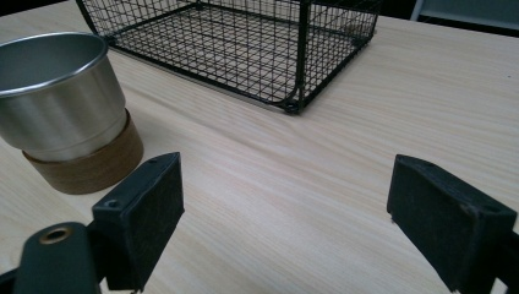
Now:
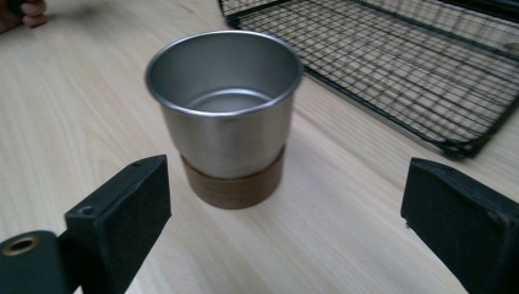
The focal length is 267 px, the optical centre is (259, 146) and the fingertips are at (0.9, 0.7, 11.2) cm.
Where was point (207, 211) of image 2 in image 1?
[65, 200]
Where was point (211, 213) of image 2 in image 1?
[69, 201]
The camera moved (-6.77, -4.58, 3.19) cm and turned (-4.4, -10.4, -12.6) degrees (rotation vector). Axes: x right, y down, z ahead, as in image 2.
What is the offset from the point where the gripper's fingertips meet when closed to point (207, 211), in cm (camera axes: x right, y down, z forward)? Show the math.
In image 1: (65, 200)
Lens distortion: small
With the camera's turn undone = (65, 200) rotated by (4.4, 10.4, 12.6) degrees = (128, 141)
Disparity in x = 128 − 207 = -79 px
Pixels from centre = 128 − 259 = -131 px
Depth = (focal length × move right − pixels from centre × move ahead) / disparity = (267 × (-6.77) − (-131) × 3.19) / (-79) = (-1807.59 − (-417.89)) / (-79) = -1389.7 / (-79) = 17.6 cm
Right of the camera = (x − centre x) × depth / focal length = (207 − 259) × 17.6 / 267 = -3.4 cm
Down from the camera = (y − centre y) × depth / focal length = (211 − 146) × 17.6 / 267 = 4.3 cm
Offset = (right, down, depth) − fingertips = (-3.4, 4.3, 17.6) − (0.9, 0.7, 11.2) = (-4.3, 3.6, 6.4) cm
Would closing now pinch that exact spot? no
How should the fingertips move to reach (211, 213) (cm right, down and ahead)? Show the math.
In image 1: (69, 201)
Lens distortion: small
With the camera's turn undone = (69, 201) rotated by (4.4, 10.4, 12.6) degrees = (131, 143)
Disparity in x = 131 − 211 = -80 px
Pixels from centre = 131 − 259 = -128 px
Depth = (focal length × move right − pixels from centre × move ahead) / disparity = (267 × (-6.77) − (-128) × 3.19) / (-80) = (-1807.59 − (-408.32)) / (-80) = -1399.27 / (-80) = 17.5 cm
Right of the camera = (x − centre x) × depth / focal length = (211 − 259) × 17.5 / 267 = -3.1 cm
Down from the camera = (y − centre y) × depth / focal length = (213 − 146) × 17.5 / 267 = 4.4 cm
Offset = (right, down, depth) − fingertips = (-3.1, 4.4, 17.5) − (0.9, 0.7, 11.2) = (-4.0, 3.7, 6.3) cm
Would closing now pinch that exact spot? no
